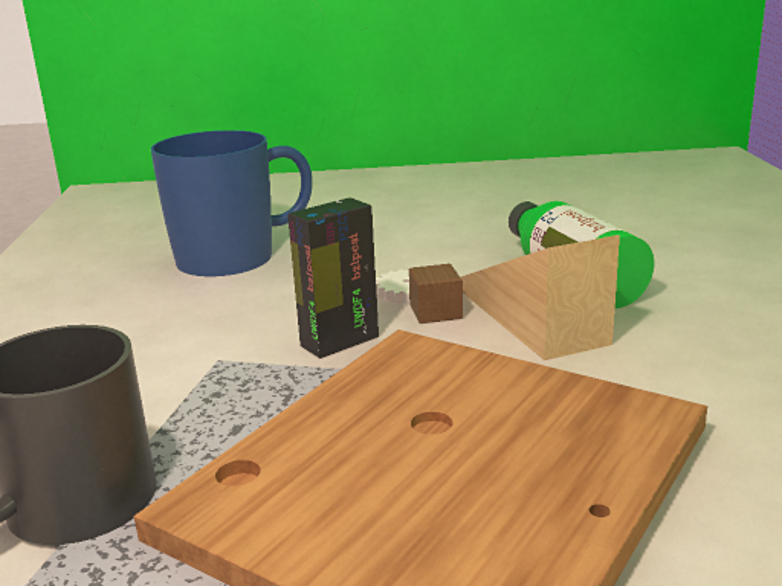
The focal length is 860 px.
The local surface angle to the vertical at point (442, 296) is 0 degrees.
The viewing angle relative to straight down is 67 degrees.
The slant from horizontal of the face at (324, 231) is 90 degrees.
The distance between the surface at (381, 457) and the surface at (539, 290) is 166 mm.
